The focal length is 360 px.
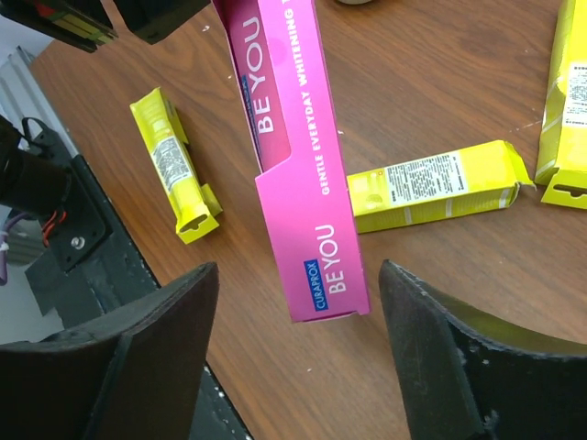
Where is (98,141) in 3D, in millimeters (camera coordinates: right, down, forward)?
(-249, -103, 440)

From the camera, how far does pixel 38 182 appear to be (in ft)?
1.242

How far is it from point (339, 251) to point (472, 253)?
17.7cm

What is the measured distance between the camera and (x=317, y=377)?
0.284 m

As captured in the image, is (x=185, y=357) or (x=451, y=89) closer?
(x=185, y=357)

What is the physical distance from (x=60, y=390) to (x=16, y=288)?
0.462m

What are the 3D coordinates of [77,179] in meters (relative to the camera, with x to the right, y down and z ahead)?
(-0.261, -0.054, 0.417)

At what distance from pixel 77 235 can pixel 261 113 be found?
35.6 cm

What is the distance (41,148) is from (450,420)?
53.6 cm

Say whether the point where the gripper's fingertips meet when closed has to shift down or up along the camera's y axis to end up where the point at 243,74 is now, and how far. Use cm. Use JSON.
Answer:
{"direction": "up", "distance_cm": 7.3}

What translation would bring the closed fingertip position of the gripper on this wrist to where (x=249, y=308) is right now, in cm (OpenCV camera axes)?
(-4.3, 5.5, 16.8)

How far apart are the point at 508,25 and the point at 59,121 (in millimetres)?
526

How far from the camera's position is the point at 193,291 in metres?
0.118

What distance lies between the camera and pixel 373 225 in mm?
287

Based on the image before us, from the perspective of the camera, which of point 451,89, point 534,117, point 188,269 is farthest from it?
point 188,269

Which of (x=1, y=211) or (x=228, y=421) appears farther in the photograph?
(x=1, y=211)

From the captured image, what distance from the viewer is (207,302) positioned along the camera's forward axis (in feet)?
0.447

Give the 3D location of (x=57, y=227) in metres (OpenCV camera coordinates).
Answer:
(-0.277, 0.002, 0.406)

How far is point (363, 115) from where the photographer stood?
0.332 m

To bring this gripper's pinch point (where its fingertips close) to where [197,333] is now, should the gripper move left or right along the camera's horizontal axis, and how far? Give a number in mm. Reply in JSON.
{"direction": "left", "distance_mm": 34}

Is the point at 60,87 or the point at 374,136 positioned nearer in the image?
the point at 374,136

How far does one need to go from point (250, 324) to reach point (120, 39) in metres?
0.425

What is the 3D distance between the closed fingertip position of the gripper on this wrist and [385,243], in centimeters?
16.1

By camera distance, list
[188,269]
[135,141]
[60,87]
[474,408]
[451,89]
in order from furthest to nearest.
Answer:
[60,87], [135,141], [188,269], [451,89], [474,408]

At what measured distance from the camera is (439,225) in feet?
0.932

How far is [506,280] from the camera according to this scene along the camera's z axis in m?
0.259

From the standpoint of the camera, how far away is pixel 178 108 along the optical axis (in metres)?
0.410
